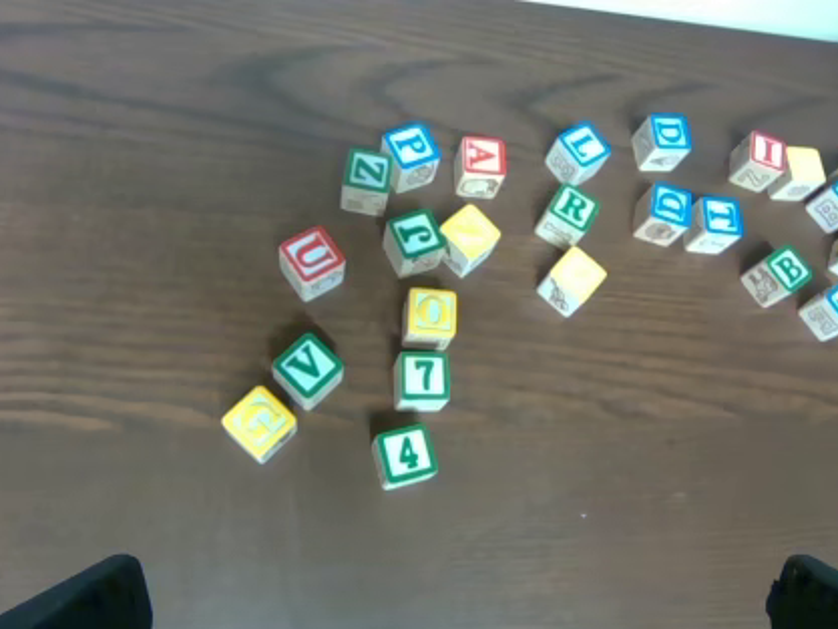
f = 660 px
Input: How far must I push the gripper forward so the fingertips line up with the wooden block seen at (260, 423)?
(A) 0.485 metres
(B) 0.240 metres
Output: B
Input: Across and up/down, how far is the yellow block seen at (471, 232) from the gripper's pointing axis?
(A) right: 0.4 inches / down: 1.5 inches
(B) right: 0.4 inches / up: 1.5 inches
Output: A
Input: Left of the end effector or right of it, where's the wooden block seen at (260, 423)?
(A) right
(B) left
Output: B
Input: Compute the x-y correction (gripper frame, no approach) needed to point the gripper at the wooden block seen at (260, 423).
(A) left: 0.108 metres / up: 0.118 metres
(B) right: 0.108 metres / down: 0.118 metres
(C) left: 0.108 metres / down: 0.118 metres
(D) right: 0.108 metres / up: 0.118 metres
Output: C
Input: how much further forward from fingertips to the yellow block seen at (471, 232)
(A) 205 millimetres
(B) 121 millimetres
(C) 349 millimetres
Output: C
